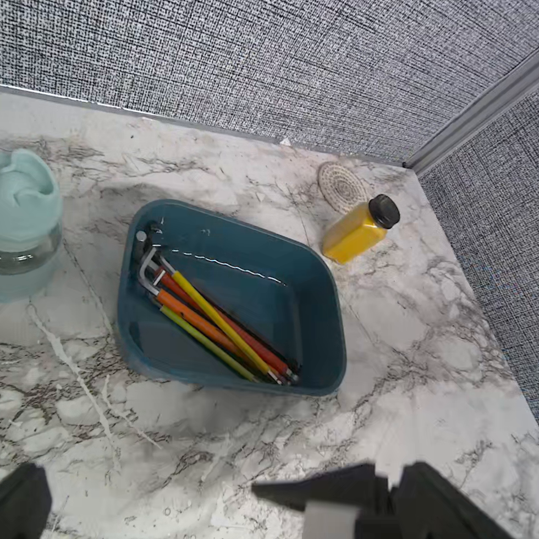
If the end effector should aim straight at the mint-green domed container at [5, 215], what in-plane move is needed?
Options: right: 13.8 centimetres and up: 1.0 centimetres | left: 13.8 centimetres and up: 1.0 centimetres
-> left: 13.8 centimetres and up: 1.0 centimetres
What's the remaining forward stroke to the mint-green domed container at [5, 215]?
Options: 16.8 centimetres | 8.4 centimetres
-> 16.8 centimetres
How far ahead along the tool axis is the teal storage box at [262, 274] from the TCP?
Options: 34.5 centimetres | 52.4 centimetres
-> 34.5 centimetres
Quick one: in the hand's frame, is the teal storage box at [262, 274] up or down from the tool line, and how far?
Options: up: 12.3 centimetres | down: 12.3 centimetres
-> down: 12.3 centimetres
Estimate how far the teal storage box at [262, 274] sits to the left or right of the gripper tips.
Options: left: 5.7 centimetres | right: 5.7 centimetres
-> right: 5.7 centimetres
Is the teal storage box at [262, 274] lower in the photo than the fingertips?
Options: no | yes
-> no
